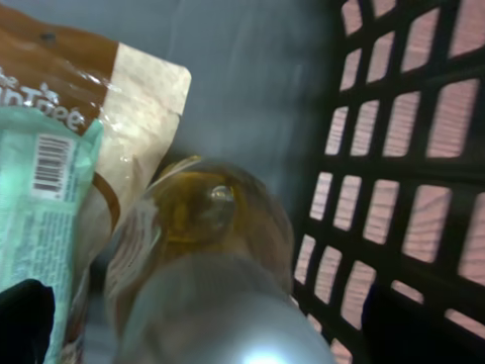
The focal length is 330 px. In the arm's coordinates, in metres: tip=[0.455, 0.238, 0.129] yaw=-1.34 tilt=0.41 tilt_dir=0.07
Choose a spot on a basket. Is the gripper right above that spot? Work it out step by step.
Basket: at (413, 231)
Going straight down, the gripper lands at: (187, 229)
Gap right in the picture ≈ 0.079 m
Gap up in the picture ≈ 0.016 m
Picture right, in the arm's axes = (cos(yaw), sin(yaw)) = (cos(-1.34), sin(-1.34)) = (0.229, -0.973)
Picture up, in the arm's axes = (-sin(yaw), cos(yaw)) = (0.973, 0.229)
Move = gap right × picture right + gap up × picture up = 0.079 × (0.229, -0.973) + 0.016 × (0.973, 0.229) = (0.034, -0.073) m
Goal = tip + move = (0.455, 0.238) + (0.034, -0.073) = (0.489, 0.165) m
Distance to move = √(0.034² + (-0.073)²) = 0.081 m
Lined up (within 0.02 m)? 0.081 ≥ 0.02, so no
